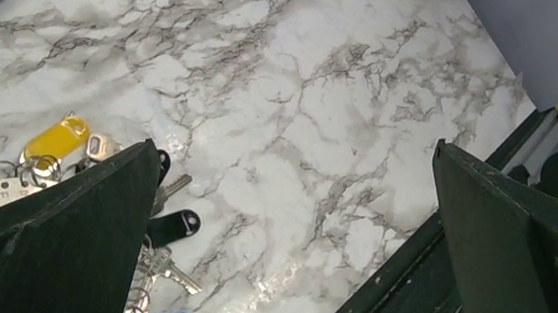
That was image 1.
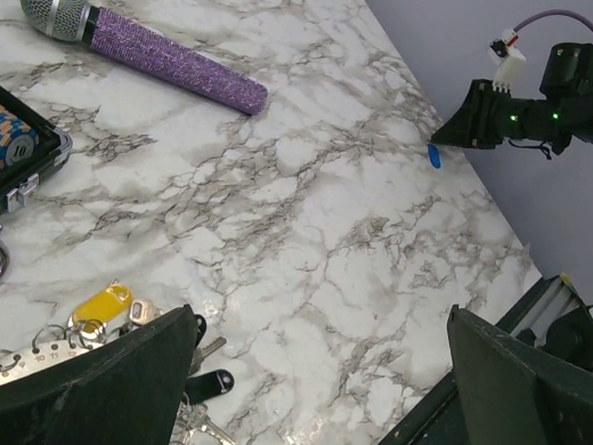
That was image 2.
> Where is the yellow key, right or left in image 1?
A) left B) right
A
